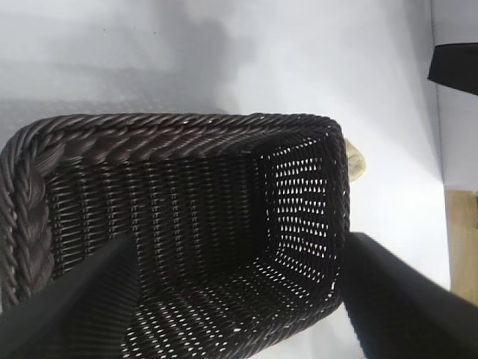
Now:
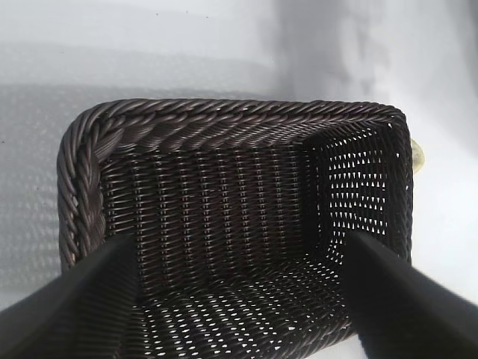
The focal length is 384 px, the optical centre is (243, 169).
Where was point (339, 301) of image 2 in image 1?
[284, 302]
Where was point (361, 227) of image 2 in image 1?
[305, 231]
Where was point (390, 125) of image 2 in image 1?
[327, 134]
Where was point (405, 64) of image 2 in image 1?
[347, 76]
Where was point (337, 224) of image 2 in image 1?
[284, 229]
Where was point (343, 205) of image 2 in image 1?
[289, 210]
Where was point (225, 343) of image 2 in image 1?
[171, 348]
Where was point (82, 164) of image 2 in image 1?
[20, 179]
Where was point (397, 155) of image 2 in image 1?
[335, 162]
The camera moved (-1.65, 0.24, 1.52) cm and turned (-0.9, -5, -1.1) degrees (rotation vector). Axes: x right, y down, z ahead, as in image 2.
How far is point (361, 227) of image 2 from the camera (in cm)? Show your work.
Same point in image 1: (305, 231)
Lens distortion: small
With the camera's turn undone = (305, 231) rotated by (0.9, 5, 1.1) degrees = (339, 227)
Disparity in x = 339 - 361 = -22 px
Pixels from centre = 339 - 243 = 96 px
Depth = (focal length * move right - pixels from centre * move ahead) / disparity = (384 * (-1.65) - 96 * 1.52) / (-22) = (-633.6 - 145.92) / (-22) = -779.52 / (-22) = 35.4 cm
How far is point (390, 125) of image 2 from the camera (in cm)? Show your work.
Same point in image 1: (327, 134)
Lens distortion: small
With the camera's turn undone = (327, 134) rotated by (0.9, 5, 1.1) degrees = (364, 129)
Disparity in x = 364 - 390 = -26 px
Pixels from centre = 364 - 243 = 121 px
Depth = (focal length * move right - pixels from centre * move ahead) / disparity = (384 * (-1.65) - 121 * 1.52) / (-26) = (-633.6 - 183.92) / (-26) = -817.52 / (-26) = 31.4 cm
